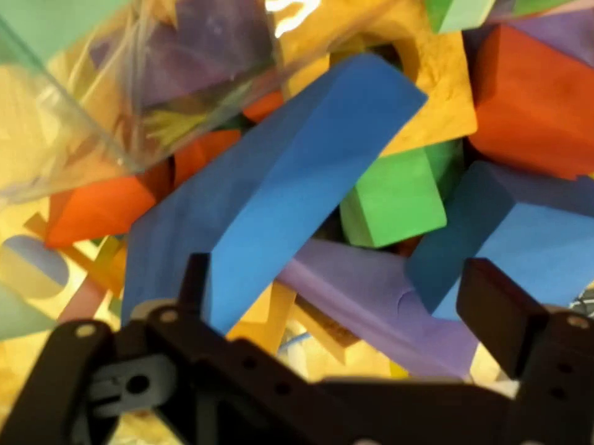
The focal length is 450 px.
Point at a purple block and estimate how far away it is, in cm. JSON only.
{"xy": [371, 296], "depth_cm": 24.8}
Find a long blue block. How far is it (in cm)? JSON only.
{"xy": [279, 180], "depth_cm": 16.1}
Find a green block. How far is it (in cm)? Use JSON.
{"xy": [396, 200], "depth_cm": 21.5}
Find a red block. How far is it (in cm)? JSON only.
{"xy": [550, 112], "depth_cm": 19.6}
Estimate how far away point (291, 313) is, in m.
0.270
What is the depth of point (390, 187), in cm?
21.3
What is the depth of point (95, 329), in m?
0.106
